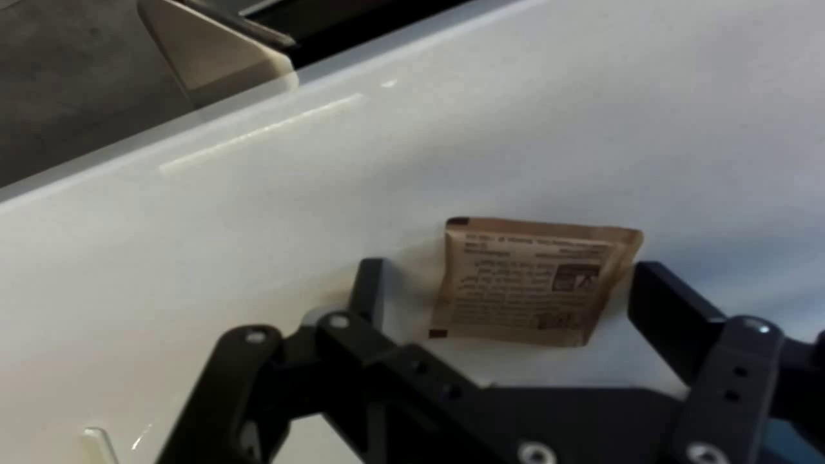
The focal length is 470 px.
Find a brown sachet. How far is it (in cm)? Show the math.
Location: (525, 290)
Edges: (443, 276), (614, 289)
Size in the image = sqrt((614 - 443)**2 + (289 - 276)**2) = 171 px
Physical size ~ 5.5 cm
Distance from the camera = focal length * physical size / size in the image = 470 * 5.5 / 171 = 15.1 cm
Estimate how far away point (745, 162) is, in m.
0.138
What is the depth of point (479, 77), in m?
0.129
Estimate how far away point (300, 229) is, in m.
0.154
